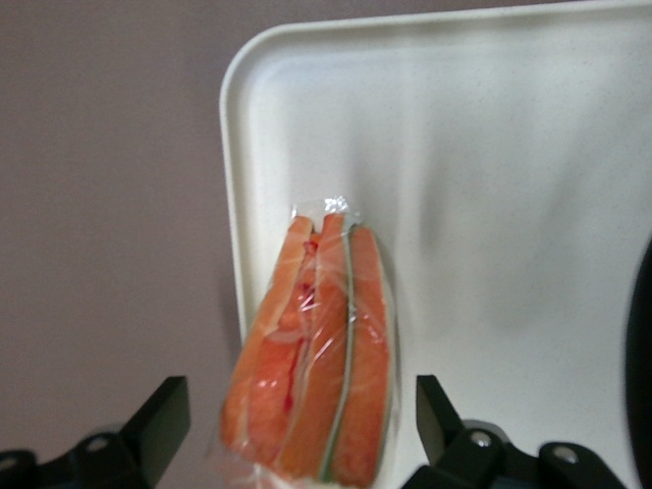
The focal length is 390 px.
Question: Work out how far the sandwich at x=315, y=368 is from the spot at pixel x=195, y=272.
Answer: 10.9 cm.

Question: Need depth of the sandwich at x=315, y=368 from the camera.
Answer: 12.6 cm.

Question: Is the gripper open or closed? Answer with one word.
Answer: Open

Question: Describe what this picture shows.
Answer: A clear-wrapped, orange-and-red item that looks like a packaged sandwich lies at the edge of a white tray on a brownish-grey surface, with black gripper fingers on either side in front.

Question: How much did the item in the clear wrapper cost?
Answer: Can't tell from the photo.

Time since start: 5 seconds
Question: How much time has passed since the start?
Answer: 5 seconds

